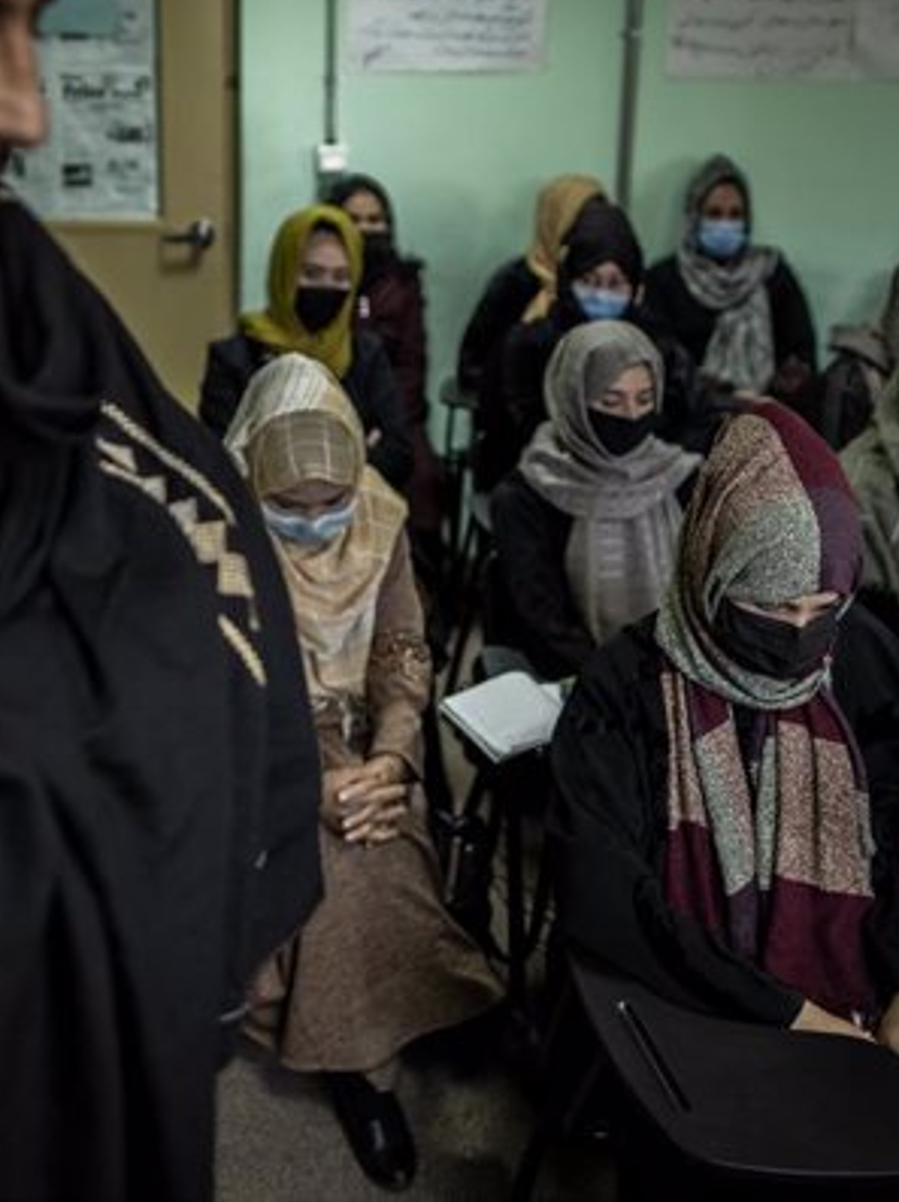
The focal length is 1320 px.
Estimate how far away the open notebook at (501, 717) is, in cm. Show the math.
Opposite edges: (458, 734), (564, 690)
Actual span ≈ 16.7 cm
Span in pixels = √((564 - 458)² + (734 - 690)²) = 115 px
Distance = focal length × actual span / span in pixels = 1320 × 16.7 / 115 = 191.7 cm
